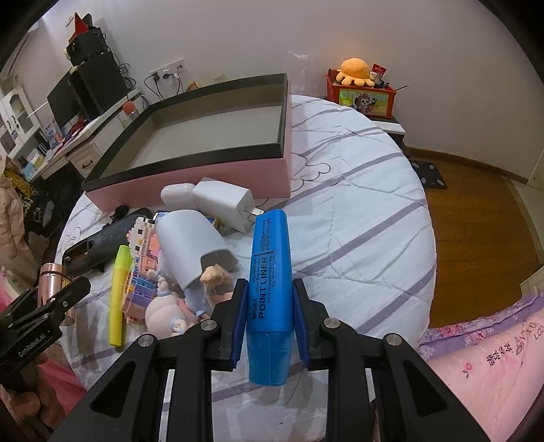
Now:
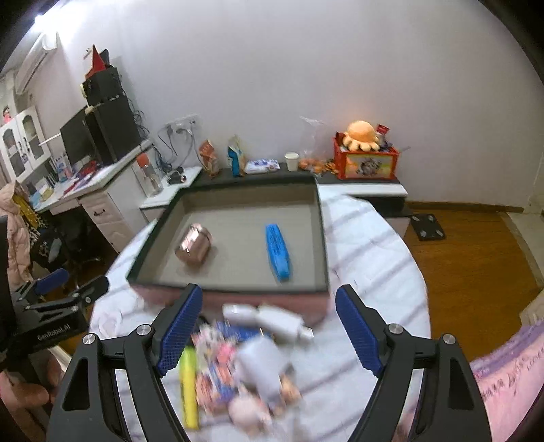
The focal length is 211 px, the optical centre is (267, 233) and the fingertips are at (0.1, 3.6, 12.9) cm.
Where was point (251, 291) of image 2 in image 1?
[192, 164]
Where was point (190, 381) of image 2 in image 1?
[118, 286]
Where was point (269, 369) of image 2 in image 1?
[187, 246]
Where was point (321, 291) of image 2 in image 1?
[272, 149]
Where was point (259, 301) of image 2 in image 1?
[200, 177]
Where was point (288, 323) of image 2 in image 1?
[228, 195]
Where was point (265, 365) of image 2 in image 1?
[182, 241]
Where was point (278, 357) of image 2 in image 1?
[205, 235]
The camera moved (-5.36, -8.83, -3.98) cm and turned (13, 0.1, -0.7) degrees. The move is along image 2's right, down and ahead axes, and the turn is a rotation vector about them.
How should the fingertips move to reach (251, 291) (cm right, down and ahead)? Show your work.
In image 1: (192, 164)
Lens distortion: too large to triangulate
Depth ≈ 21.8 cm
Right of the camera ≈ -1.7 cm
Down from the camera ≈ 6.2 cm
From the fingertips = (right, down, depth) - fingertips = (-1.7, 6.2, 21.8) - (0.1, 3.6, 12.9) = (-1.8, 2.6, 8.9) cm
Between the fingers? no
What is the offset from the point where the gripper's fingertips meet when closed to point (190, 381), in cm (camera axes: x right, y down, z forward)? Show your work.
In image 1: (118, 286)
Lens distortion: too large to triangulate
Depth ≈ 18.2 cm
Right of the camera ≈ -8.7 cm
Down from the camera ≈ 16.8 cm
From the fingertips = (right, down, depth) - fingertips = (-8.7, 16.8, 18.2) - (0.1, 3.6, 12.9) = (-8.8, 13.2, 5.3) cm
Between the fingers? no
